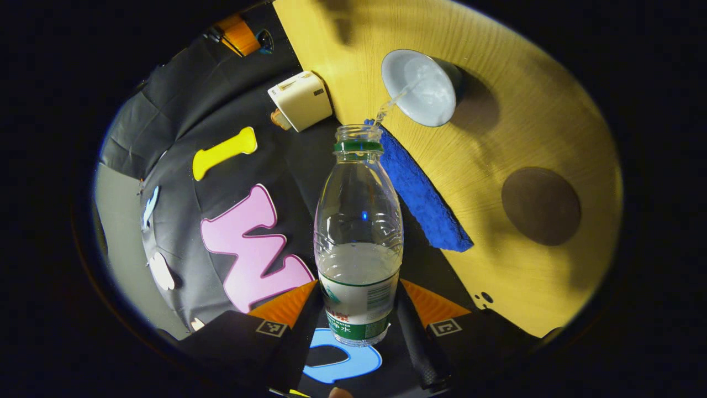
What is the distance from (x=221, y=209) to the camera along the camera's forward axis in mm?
441

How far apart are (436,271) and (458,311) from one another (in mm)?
421

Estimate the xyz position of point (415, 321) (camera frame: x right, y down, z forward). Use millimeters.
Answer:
(32, 75, 75)

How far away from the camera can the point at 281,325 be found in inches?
2.51

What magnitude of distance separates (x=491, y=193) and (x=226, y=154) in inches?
29.09

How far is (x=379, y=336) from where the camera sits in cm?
10.9

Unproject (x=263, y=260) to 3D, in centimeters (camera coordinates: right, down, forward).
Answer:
(-24.6, 17.1, 39.7)

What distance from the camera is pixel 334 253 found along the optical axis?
9.7cm

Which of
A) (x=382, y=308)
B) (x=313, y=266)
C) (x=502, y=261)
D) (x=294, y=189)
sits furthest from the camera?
(x=294, y=189)

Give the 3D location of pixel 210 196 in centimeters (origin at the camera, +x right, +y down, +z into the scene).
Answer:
(-49.7, -2.3, 44.9)

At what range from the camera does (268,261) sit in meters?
0.40

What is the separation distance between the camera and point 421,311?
0.08 metres

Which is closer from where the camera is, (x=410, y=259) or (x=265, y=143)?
(x=410, y=259)

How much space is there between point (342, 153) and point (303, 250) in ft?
1.27

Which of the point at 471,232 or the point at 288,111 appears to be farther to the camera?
the point at 288,111

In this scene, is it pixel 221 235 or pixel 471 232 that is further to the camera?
pixel 221 235

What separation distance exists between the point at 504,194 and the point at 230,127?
2.819 ft

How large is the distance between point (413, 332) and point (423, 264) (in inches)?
16.45

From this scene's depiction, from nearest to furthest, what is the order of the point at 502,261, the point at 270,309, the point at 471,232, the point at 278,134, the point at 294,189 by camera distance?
the point at 270,309 < the point at 502,261 < the point at 471,232 < the point at 294,189 < the point at 278,134

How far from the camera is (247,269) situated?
38.3cm

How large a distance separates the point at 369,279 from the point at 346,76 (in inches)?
16.22

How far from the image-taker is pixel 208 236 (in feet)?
1.33

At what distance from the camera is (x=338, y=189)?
9.7 centimetres
